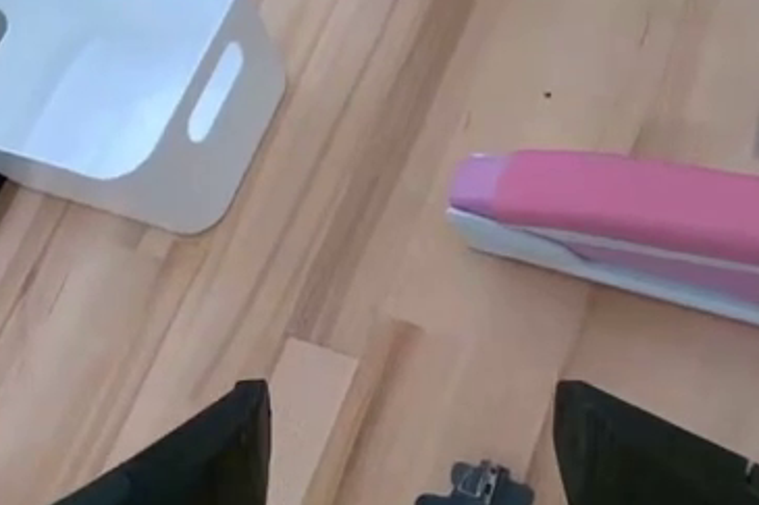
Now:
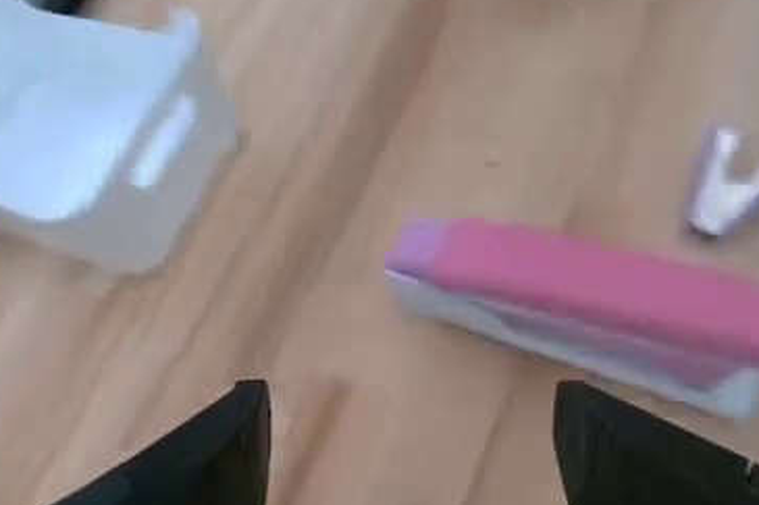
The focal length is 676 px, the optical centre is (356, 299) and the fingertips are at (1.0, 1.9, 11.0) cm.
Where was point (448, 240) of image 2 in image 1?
[507, 174]
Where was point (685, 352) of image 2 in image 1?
out of view
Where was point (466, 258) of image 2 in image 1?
[528, 192]
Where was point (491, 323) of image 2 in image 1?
[558, 256]
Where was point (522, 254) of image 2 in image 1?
[590, 180]
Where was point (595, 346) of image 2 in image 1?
[669, 273]
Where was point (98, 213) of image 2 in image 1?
[156, 168]
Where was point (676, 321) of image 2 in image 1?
out of view
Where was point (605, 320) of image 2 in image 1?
[678, 245]
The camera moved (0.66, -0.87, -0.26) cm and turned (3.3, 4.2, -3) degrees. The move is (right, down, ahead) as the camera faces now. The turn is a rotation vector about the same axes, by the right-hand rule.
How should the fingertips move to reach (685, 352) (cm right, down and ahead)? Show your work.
Match in image 1: out of view, so can't triangulate
Estimated depth ≈ 25.0 cm
Right of the camera = (x - centre x) · depth / focal length = (685 - 356) · 25.0 / 676 = 12.2 cm
Down from the camera = (y - centre y) · depth / focal length = (352 - 299) · 25.0 / 676 = 2.0 cm
Offset = (right, down, depth) - fingertips = (12.2, 2.0, 25.0) - (1.0, 1.9, 11.0) = (11.2, 0.1, 14.0) cm
Would the fingertips close on that exact spot? no
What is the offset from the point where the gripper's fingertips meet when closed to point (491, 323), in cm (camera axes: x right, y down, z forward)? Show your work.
Match in image 1: (558, 256)
Lens distortion: small
Without the rotation = (558, 256) rotated by (-3.3, -4.2, 3) degrees = (506, 305)
Shift in y = 305 - 323 = -18 px
Pixels from centre = 305 - 299 = 6 px
Depth = (focal length · move down - pixels from centre · move ahead) / shift = (676 · (-0.87) - 6 · (-0.26)) / (-18) = (-588.12 - (-1.56)) / (-18) = -586.56 / (-18) = 32.6 cm
Right of the camera = (x - centre x) · depth / focal length = (491 - 356) · 32.6 / 676 = 6.5 cm
Down from the camera = (y - centre y) · depth / focal length = (323 - 299) · 32.6 / 676 = 1.2 cm
Offset = (right, down, depth) - fingertips = (6.5, 1.2, 32.6) - (1.0, 1.9, 11.0) = (5.5, -0.7, 21.6) cm
Would the fingertips close on that exact spot? no
